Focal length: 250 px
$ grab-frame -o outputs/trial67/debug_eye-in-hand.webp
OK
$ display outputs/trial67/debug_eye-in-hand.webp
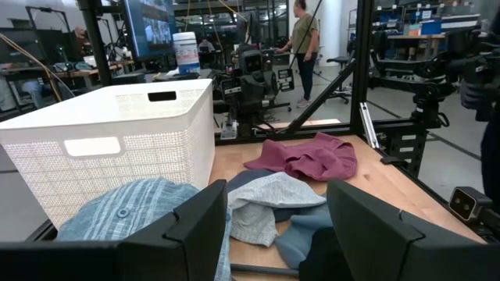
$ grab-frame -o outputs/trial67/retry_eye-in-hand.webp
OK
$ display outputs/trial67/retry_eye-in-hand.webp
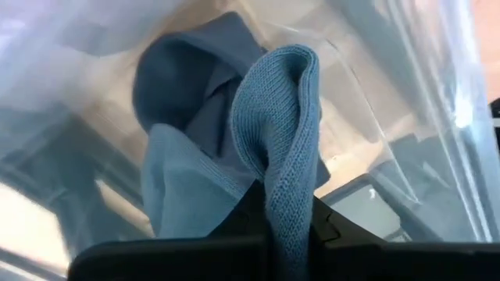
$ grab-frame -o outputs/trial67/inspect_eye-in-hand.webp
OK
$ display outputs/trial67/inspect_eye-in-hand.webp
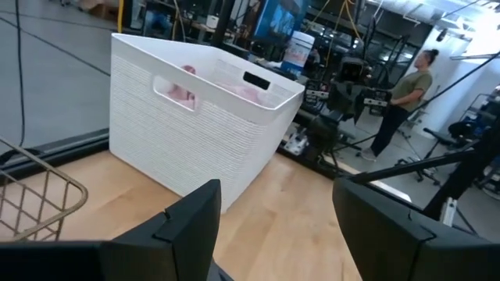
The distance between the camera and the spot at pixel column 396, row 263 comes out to 0.067 m.
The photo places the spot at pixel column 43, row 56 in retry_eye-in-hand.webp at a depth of 0.174 m.
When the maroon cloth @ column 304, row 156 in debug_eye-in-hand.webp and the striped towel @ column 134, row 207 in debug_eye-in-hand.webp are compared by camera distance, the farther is the maroon cloth.
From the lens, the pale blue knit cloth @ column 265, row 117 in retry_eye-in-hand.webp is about 0.087 m away.
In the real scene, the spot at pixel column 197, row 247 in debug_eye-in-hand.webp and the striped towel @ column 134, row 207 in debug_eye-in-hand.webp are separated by 0.292 m, point to point.
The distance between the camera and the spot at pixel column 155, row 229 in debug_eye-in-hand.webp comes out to 0.064 m.
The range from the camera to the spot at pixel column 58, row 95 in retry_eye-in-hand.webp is 0.189 m.
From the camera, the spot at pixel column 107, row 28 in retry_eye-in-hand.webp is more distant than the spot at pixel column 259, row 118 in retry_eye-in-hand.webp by 0.084 m.
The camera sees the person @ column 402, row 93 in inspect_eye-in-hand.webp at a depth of 3.536 m.
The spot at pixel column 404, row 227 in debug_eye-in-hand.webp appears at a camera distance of 0.064 m.
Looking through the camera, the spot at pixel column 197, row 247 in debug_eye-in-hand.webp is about 0.068 m away.
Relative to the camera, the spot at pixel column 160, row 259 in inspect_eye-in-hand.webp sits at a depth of 0.053 m.
